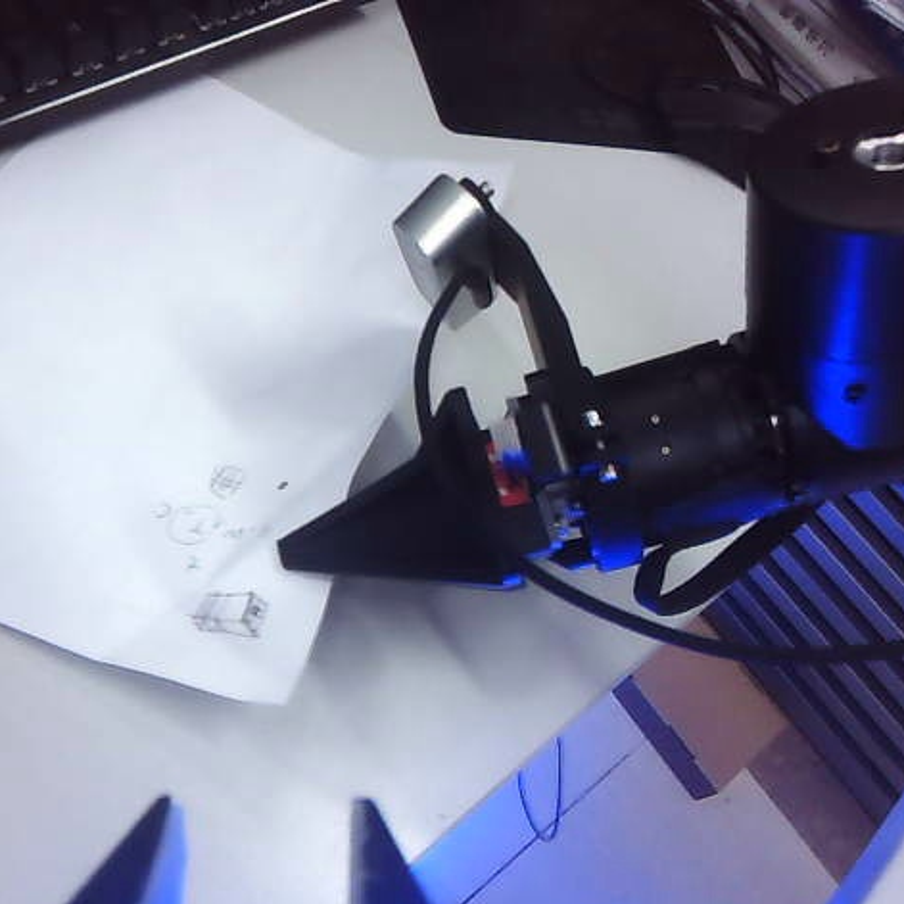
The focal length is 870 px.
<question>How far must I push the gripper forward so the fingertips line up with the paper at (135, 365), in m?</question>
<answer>0.254 m or so.</answer>
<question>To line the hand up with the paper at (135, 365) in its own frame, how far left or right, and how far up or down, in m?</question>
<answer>Go 0.078 m left and 0.054 m down.</answer>
